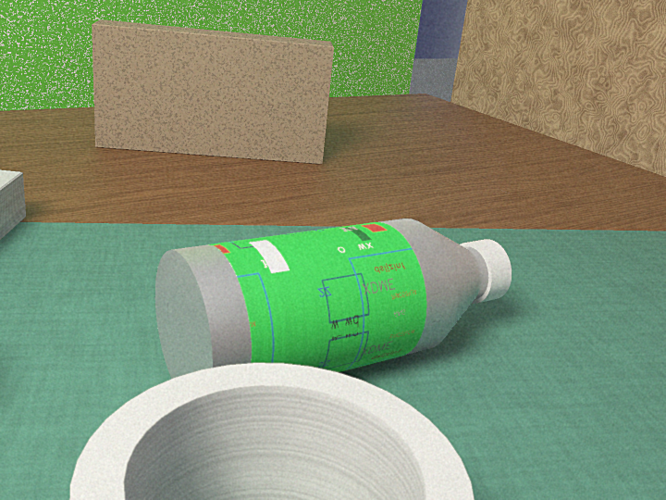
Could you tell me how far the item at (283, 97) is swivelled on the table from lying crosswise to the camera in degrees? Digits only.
4
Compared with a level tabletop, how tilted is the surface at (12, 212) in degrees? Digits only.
90
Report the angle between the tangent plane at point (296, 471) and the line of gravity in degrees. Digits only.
0
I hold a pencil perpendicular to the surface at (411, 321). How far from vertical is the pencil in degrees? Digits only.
88
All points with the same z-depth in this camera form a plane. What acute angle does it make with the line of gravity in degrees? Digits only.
24
